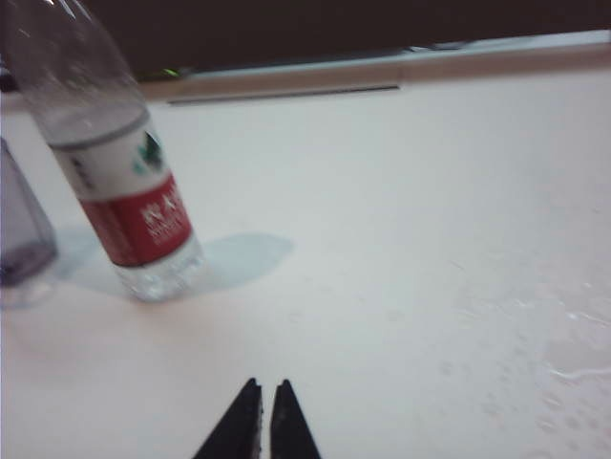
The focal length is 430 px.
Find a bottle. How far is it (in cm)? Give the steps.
Pixel: (77, 85)
Edges: (59, 164), (150, 117)
Size in pixels = sqrt((150 - 59)**2 + (164 - 117)**2) = 102 px
Actual size ~ 6.0 cm
Distance from the camera = focal length * actual size / size in pixels = 430 * 6.0 / 102 = 25.3 cm
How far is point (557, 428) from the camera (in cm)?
20.8
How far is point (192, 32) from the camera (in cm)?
77.2
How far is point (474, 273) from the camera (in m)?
0.30
